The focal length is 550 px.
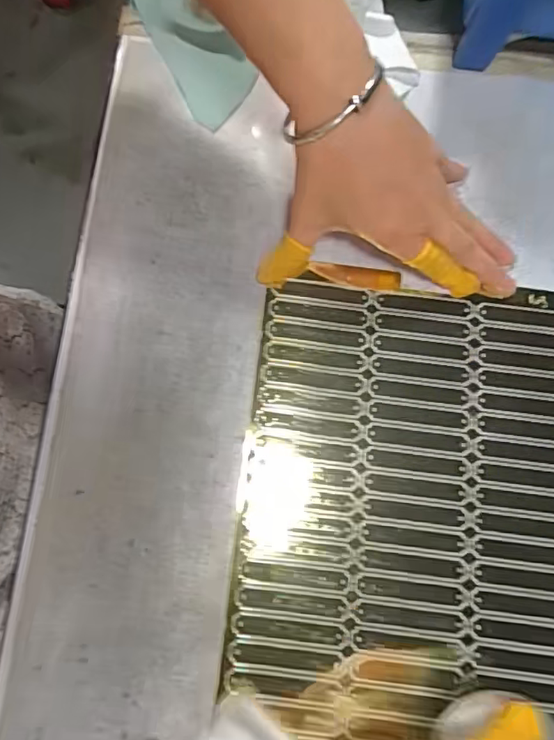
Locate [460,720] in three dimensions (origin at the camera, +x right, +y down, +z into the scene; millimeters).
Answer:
(84, 160, 276)

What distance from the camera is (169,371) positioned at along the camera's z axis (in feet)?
1.05

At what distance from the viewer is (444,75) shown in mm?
368

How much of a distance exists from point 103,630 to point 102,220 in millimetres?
233

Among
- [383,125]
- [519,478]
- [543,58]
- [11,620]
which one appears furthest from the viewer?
[543,58]

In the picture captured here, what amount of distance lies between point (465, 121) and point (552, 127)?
0.06m

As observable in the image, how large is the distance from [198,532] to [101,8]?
139.5 cm

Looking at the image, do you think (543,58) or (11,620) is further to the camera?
(543,58)

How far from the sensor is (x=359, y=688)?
303mm

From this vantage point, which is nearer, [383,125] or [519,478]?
[383,125]

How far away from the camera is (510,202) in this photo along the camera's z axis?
1.167 feet

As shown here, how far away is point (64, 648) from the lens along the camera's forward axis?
29.5 cm

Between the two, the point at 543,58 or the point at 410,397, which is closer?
the point at 410,397

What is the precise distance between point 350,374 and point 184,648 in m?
0.17

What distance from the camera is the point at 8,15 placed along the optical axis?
1343 millimetres

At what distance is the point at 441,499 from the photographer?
12.66 inches

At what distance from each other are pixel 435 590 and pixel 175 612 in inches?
5.55

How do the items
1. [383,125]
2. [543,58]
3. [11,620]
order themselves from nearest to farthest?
1. [383,125]
2. [11,620]
3. [543,58]

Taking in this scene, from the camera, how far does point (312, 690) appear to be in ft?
0.99

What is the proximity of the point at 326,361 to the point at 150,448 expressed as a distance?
11.4 centimetres

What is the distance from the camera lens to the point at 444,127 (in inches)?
14.25

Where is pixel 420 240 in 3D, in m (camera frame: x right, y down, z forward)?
(0.078, -0.072, 0.298)

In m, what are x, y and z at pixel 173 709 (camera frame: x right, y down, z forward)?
(-0.054, 0.172, 0.295)
